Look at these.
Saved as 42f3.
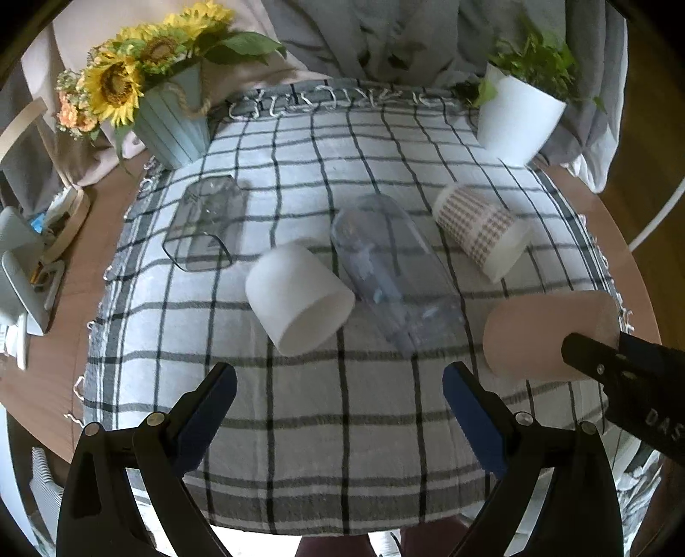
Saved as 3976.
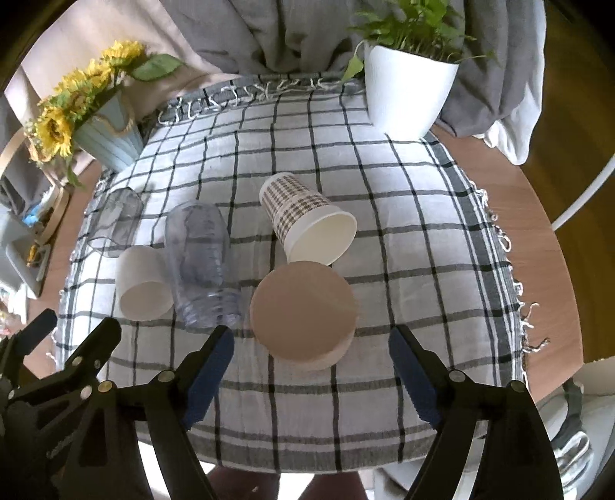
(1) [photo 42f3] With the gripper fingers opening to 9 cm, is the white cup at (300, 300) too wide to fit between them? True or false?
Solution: False
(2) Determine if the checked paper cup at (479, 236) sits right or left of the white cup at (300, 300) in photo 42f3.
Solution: Right
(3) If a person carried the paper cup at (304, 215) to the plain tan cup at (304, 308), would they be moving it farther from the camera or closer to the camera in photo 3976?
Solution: Closer
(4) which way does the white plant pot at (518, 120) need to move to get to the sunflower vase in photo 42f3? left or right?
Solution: Left
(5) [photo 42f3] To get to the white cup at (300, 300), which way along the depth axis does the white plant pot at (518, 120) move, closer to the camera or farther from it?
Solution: Closer
